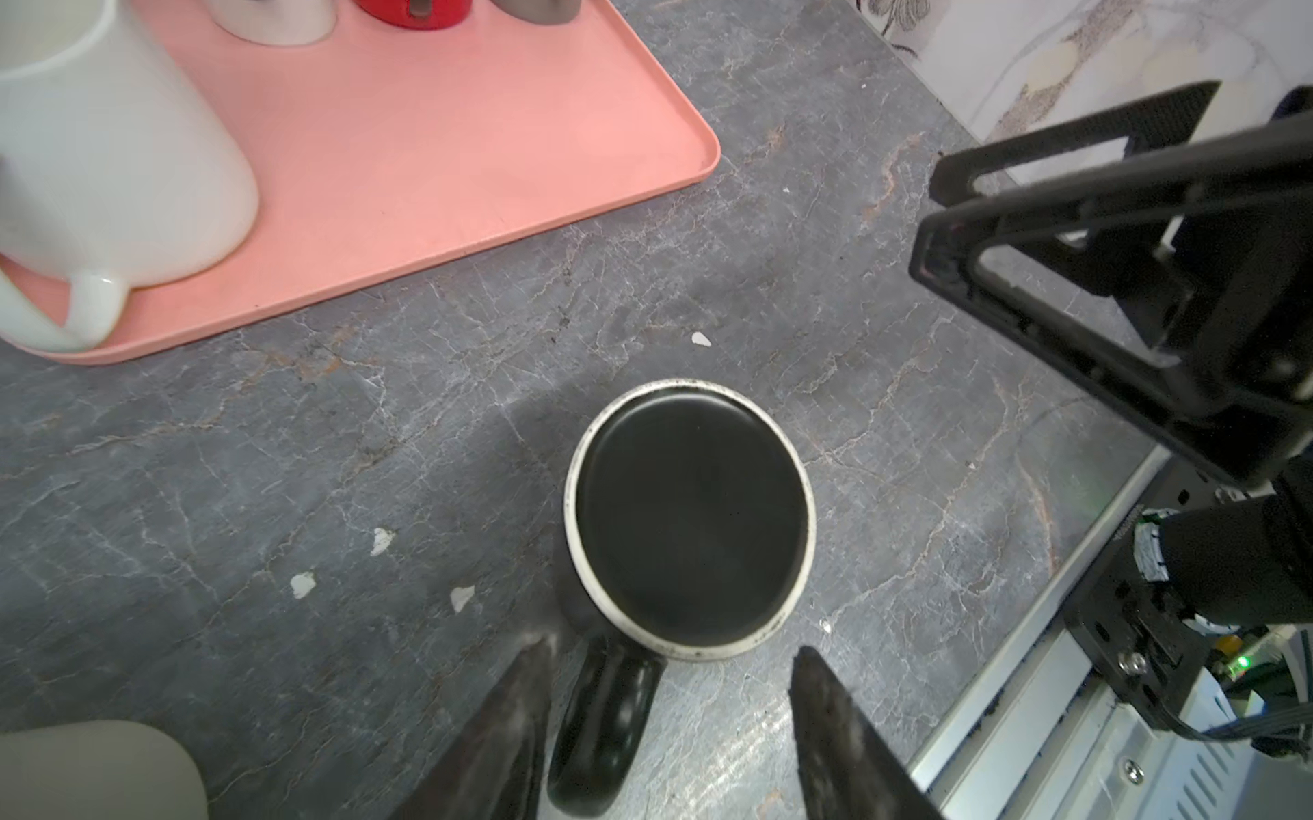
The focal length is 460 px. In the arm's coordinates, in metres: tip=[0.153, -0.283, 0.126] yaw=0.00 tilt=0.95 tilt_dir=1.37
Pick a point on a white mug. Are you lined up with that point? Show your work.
White mug: pixel (130, 197)
Going straight down, the gripper lands at: (638, 665)
Error right in the image ≈ -0.195 m
Error up in the image ≈ 0.151 m
Image right, in the arm's axes = (cos(yaw), sin(yaw)) = (cos(0.00), sin(0.00)) = (1.000, 0.000)
Image up, in the arm's axes = (-sin(yaw), cos(yaw)) = (0.000, 1.000)
Move = error right × image right + error up × image up = -0.195 × (1.000, 0.000) + 0.151 × (0.000, 1.000) = (-0.195, 0.151) m
Target = tip + move = (0.153, -0.283) + (-0.195, 0.151) = (-0.042, -0.132) m
Length of the move = √((-0.195)² + 0.151²) = 0.247 m
Lined up (within 0.02 m)? 0.247 ≥ 0.02, so no
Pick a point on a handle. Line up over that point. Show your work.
Handle: pixel (599, 736)
Going straight down, the gripper lands at: (638, 665)
Error right in the image ≈ -0.007 m
Error up in the image ≈ -0.016 m
Image right, in the arm's axes = (cos(yaw), sin(yaw)) = (cos(0.00), sin(0.00)) = (1.000, 0.000)
Image up, in the arm's axes = (-sin(yaw), cos(yaw)) = (0.000, 1.000)
Move = error right × image right + error up × image up = -0.007 × (1.000, 0.000) + (-0.016) × (0.000, 1.000) = (-0.007, -0.016) m
Target = tip + move = (0.153, -0.283) + (-0.007, -0.016) = (0.146, -0.299) m
Length of the move = √((-0.007)² + (-0.016)²) = 0.017 m
Lined up to begin with (within 0.02 m)? 0.017 < 0.02, so yes
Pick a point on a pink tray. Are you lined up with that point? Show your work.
Pink tray: pixel (426, 146)
Going straight down, the gripper lands at: (638, 665)
Error right in the image ≈ -0.122 m
Error up in the image ≈ 0.265 m
Image right, in the arm's axes = (cos(yaw), sin(yaw)) = (cos(0.00), sin(0.00)) = (1.000, 0.000)
Image up, in the arm's axes = (-sin(yaw), cos(yaw)) = (0.000, 1.000)
Move = error right × image right + error up × image up = -0.122 × (1.000, 0.000) + 0.265 × (0.000, 1.000) = (-0.122, 0.265) m
Target = tip + move = (0.153, -0.283) + (-0.122, 0.265) = (0.031, -0.018) m
Length of the move = √((-0.122)² + 0.265²) = 0.292 m
Lined up (within 0.02 m)? 0.292 ≥ 0.02, so no
